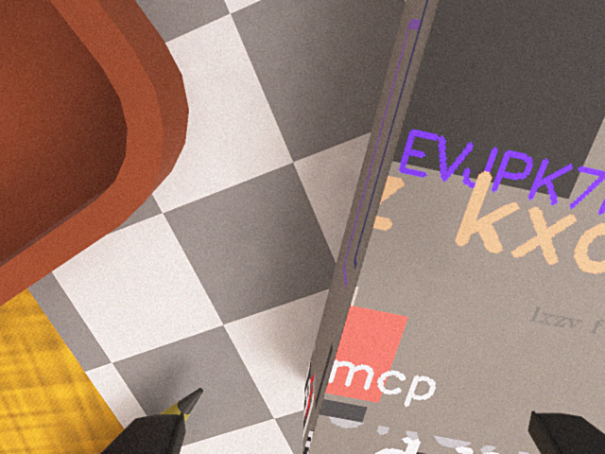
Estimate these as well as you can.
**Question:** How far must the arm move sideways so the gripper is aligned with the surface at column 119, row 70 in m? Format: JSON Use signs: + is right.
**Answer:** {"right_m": -0.046}

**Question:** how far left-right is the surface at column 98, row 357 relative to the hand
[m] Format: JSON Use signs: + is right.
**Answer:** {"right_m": -0.072}

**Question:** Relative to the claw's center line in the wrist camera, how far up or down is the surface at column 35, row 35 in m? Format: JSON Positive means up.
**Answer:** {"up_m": 0.062}

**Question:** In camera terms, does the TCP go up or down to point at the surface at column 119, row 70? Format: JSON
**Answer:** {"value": "up"}

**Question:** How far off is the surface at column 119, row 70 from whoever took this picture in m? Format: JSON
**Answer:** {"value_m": 0.103}

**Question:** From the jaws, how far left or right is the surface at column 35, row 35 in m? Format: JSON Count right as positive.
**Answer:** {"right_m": -0.072}

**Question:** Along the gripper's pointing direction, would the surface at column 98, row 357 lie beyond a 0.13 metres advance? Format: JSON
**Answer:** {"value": false}

